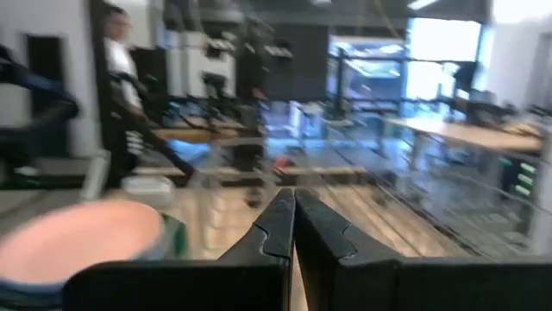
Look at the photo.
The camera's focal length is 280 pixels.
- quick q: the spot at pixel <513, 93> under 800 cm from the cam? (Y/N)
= Y
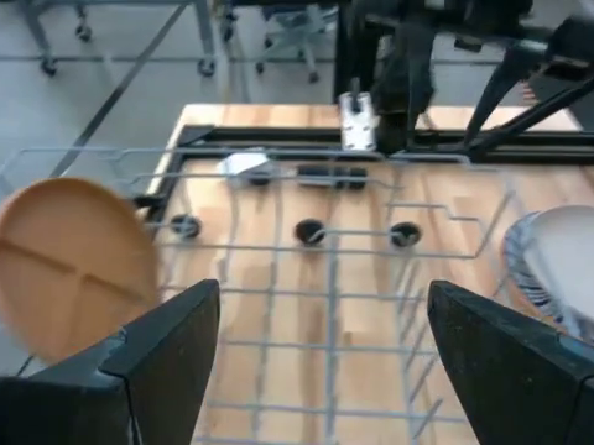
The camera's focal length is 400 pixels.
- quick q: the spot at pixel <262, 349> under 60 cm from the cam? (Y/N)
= Y
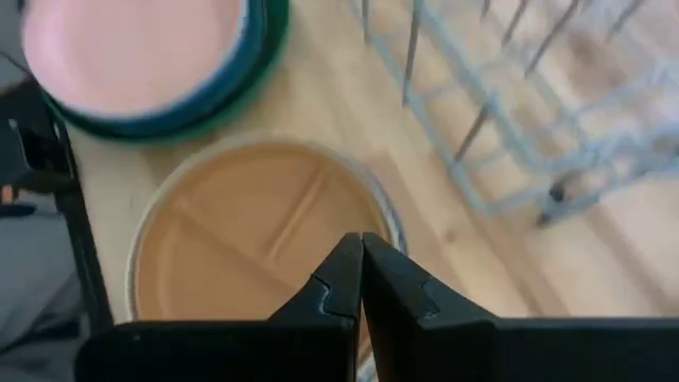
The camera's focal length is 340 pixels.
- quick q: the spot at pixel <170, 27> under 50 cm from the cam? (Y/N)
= Y
